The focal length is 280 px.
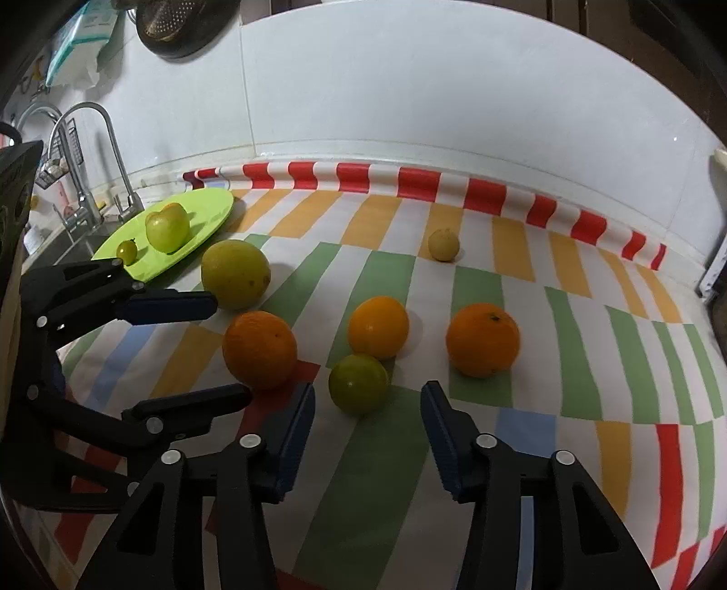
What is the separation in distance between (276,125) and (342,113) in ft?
0.306

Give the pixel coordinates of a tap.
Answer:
(77, 168)

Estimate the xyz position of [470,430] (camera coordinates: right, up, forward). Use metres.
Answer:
(0.034, -0.040, 0.083)

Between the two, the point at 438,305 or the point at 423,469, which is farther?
the point at 438,305

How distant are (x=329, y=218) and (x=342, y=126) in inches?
4.97

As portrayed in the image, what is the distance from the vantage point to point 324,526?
9.8 centimetres

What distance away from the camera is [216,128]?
11.96 inches

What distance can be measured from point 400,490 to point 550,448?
86 millimetres

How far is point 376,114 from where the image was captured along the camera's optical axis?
25.7 cm

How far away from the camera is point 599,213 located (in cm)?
23.0

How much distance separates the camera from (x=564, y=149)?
0.213 meters

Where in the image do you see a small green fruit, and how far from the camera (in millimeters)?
(358,384), 125 millimeters

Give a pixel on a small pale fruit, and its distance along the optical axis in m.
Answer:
(443, 244), 0.210 m

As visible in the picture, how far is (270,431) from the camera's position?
7.9 cm

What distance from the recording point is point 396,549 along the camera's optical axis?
0.294ft

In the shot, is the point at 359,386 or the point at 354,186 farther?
the point at 354,186

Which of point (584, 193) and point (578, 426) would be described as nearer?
point (578, 426)

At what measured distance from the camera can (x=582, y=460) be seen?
106mm

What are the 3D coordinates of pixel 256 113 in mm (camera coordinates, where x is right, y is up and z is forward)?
(-148, 264, 280)

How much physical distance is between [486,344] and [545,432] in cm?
6.5
